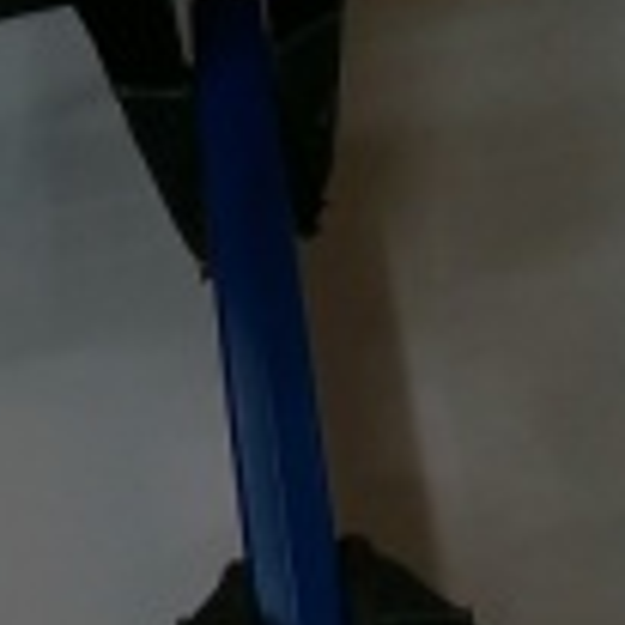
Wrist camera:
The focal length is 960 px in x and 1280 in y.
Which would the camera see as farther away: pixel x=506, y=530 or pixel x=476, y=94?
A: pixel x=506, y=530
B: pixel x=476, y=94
B
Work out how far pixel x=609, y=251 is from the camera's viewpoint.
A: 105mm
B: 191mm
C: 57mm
B
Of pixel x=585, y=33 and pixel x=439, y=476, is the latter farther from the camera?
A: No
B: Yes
A
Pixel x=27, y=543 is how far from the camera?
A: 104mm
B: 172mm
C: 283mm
B
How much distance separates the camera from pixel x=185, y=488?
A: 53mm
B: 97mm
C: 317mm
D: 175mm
D
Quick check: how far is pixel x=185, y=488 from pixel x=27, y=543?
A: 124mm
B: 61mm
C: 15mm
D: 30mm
D
